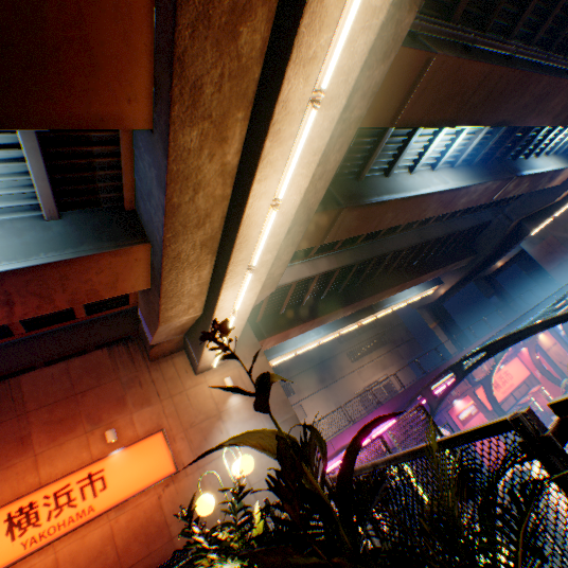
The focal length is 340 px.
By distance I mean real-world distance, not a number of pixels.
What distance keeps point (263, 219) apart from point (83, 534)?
38.1 ft

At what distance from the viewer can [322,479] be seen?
7.33 feet

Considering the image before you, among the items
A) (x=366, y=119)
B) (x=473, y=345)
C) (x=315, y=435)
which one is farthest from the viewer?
(x=473, y=345)

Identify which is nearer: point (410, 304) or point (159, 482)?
point (159, 482)

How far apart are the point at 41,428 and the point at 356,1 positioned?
50.3 ft

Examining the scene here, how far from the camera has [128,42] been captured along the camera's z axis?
5106mm

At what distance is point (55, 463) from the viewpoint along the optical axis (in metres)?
12.2

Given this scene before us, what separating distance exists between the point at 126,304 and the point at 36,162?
723 centimetres

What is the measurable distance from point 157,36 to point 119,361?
1272 cm

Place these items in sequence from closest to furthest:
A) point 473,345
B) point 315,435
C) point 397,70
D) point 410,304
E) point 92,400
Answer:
point 315,435, point 397,70, point 92,400, point 473,345, point 410,304

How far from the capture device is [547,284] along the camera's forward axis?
2095 inches

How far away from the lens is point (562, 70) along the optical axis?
1356 centimetres

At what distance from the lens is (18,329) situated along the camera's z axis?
38.2 ft

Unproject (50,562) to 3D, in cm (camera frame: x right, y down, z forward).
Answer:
(-695, 831, 1088)

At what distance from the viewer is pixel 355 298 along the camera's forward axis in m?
25.1

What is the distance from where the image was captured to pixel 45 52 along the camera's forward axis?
188 inches

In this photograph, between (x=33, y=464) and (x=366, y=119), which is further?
(x=33, y=464)

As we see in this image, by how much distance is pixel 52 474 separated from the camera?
12014 millimetres

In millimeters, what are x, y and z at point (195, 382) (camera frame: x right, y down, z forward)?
(-3749, 4194, 14983)

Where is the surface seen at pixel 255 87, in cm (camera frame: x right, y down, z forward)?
(-46, -336, 572)

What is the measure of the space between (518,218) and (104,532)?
3544 centimetres

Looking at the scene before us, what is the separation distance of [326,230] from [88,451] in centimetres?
1175

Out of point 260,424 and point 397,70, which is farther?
point 260,424
